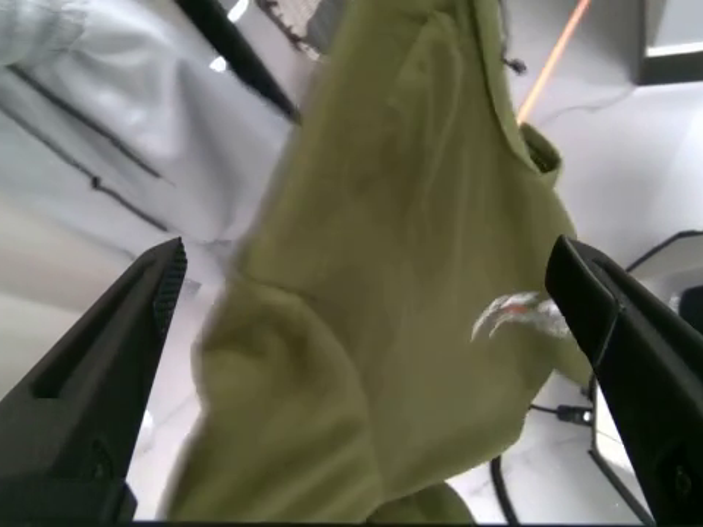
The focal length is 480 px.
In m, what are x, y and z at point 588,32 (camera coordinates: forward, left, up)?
(1.167, -0.570, 0.558)

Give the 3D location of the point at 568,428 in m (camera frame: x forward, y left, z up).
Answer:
(0.905, -0.407, -0.309)

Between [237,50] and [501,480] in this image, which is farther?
[501,480]

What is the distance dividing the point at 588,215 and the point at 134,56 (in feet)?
3.223

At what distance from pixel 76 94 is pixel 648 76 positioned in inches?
45.18

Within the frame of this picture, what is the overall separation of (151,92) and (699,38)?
42.29 inches

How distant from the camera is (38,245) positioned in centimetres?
104.1

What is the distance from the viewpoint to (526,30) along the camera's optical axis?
48.53 inches

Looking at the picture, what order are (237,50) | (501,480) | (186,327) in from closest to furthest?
(237,50) → (501,480) → (186,327)

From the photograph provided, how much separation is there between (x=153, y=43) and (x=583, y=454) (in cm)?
94.8

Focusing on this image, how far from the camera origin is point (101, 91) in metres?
0.297

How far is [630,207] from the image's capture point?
1.002 m

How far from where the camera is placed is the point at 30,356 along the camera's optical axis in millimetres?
1020

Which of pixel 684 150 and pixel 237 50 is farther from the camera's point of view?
pixel 684 150

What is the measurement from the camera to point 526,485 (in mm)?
902

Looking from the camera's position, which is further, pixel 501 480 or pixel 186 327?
pixel 186 327

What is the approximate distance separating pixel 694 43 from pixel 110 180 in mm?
1096

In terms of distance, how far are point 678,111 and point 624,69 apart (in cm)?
15.8

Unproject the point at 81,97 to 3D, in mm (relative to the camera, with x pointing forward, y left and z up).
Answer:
(302, 178, 110)

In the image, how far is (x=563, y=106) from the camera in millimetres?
1129

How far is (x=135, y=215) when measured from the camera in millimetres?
465

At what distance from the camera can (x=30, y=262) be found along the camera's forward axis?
3.348ft

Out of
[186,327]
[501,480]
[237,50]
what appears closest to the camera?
[237,50]
